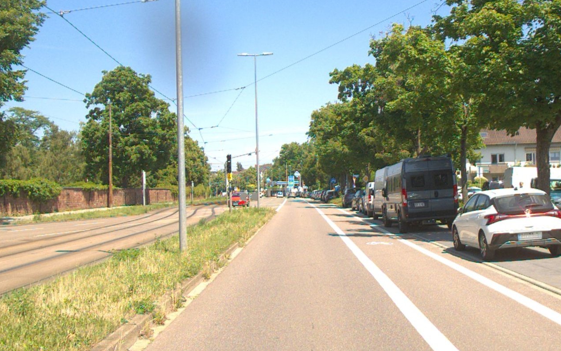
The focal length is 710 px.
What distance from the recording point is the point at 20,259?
19.0 meters

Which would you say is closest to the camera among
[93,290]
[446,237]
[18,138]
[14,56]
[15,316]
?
[15,316]

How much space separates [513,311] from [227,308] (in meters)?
3.76

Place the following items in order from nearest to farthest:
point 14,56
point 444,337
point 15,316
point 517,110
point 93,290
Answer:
1. point 444,337
2. point 15,316
3. point 93,290
4. point 517,110
5. point 14,56

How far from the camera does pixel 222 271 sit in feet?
45.6

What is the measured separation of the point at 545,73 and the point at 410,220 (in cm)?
775

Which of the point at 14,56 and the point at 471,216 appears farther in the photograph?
the point at 14,56

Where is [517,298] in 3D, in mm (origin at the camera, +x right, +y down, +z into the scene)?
(3429, 1691, 10193)

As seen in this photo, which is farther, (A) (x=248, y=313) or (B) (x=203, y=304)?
(B) (x=203, y=304)

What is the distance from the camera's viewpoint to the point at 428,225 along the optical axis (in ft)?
85.9

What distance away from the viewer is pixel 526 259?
15.0 meters

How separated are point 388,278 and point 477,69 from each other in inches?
409

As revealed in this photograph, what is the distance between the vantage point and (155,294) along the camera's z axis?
30.7 feet

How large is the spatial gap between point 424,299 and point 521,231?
18.4 feet

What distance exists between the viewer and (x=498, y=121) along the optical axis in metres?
20.8

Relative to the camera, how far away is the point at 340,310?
9.41m

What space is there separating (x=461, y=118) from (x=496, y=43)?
39.1 feet

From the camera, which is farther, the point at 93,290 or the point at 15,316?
the point at 93,290

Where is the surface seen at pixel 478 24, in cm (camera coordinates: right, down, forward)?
(577, -420, 2069)

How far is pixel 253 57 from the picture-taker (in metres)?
48.2

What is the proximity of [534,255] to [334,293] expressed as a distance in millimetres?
6850

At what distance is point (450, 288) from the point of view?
36.7ft

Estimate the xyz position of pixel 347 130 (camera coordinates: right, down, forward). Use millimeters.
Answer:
(5723, -3625, 60763)
